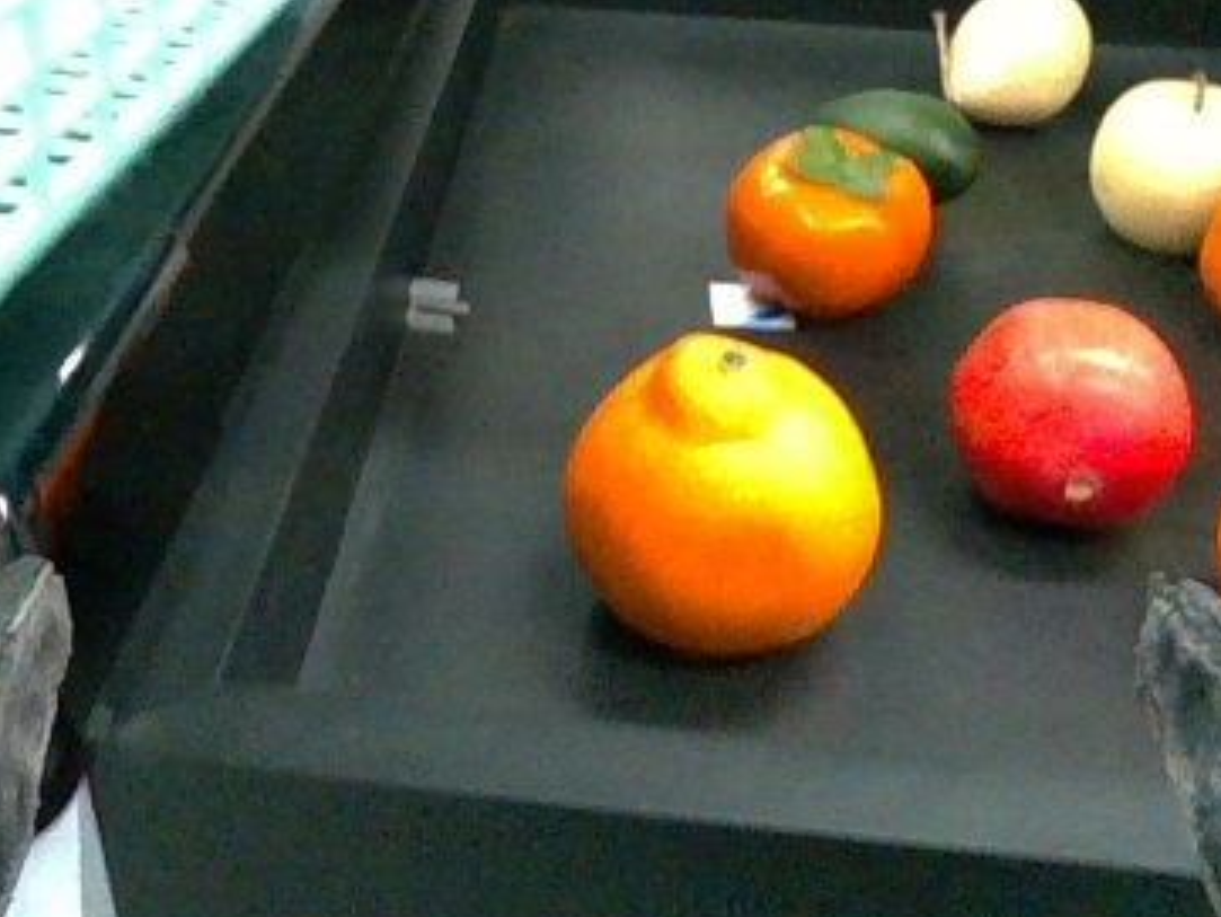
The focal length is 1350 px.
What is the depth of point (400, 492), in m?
0.49
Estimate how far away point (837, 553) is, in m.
0.40
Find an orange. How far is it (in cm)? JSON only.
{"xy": [722, 488], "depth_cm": 39.1}
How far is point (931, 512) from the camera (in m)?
0.48
